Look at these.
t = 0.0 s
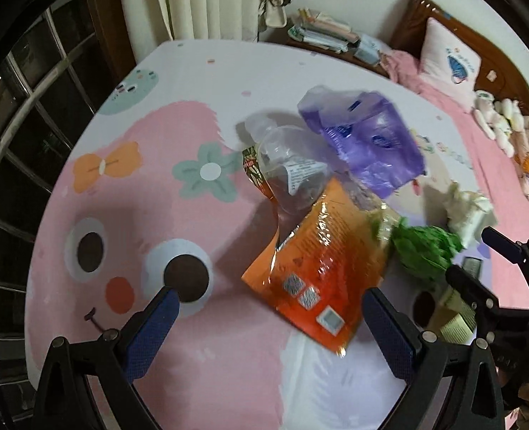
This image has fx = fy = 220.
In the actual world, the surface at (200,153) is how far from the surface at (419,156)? 23.3 centimetres
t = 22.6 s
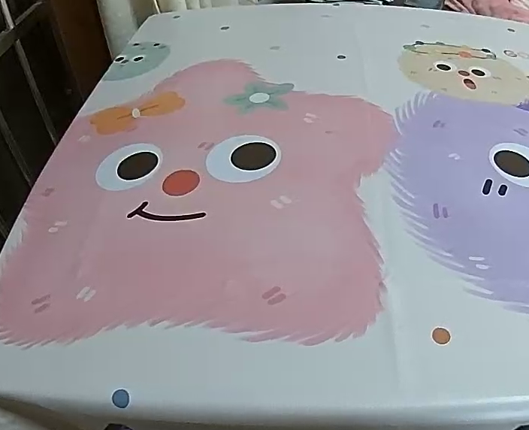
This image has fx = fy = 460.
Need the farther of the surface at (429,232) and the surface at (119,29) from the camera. the surface at (119,29)
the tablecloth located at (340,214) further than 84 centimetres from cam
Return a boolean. false
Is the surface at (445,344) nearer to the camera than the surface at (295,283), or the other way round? the surface at (445,344)
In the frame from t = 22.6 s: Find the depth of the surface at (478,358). 26.2 centimetres
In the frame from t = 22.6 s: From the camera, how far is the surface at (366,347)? 27.8 centimetres
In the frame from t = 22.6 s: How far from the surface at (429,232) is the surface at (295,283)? 11.3 centimetres
